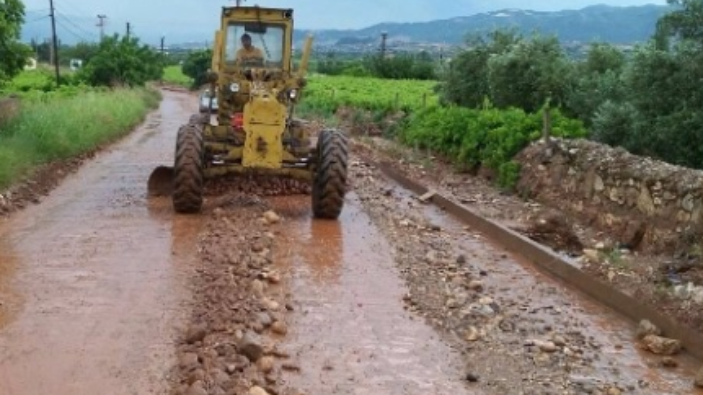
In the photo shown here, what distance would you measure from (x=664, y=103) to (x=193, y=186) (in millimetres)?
7239

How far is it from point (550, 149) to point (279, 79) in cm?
433

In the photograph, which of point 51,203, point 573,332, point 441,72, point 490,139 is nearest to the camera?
point 573,332

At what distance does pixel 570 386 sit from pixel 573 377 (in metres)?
0.20

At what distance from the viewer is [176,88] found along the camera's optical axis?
7880 cm

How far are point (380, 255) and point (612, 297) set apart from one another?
290 cm

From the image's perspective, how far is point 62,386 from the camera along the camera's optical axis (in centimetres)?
602

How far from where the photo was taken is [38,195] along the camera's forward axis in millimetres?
14673

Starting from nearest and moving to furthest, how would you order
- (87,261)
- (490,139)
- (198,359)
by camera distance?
(198,359) < (87,261) < (490,139)

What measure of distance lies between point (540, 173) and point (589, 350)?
7.69 meters

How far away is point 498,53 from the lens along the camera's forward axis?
89.1 ft

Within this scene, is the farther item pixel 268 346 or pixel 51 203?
pixel 51 203

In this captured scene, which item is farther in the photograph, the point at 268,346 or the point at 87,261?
the point at 87,261

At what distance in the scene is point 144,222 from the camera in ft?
40.8

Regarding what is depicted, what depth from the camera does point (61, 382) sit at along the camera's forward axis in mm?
6081

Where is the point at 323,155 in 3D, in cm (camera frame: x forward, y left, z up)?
(1311, 38, 56)

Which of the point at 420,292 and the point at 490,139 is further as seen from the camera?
the point at 490,139

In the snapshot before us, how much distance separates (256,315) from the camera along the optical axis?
25.3ft

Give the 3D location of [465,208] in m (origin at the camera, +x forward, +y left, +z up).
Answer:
(14.12, -1.64, -0.15)

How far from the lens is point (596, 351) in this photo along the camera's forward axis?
7.61 meters

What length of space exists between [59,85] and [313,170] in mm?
36793

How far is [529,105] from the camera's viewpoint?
23.8 m

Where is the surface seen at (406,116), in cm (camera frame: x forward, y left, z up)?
(2604, -148, 217)
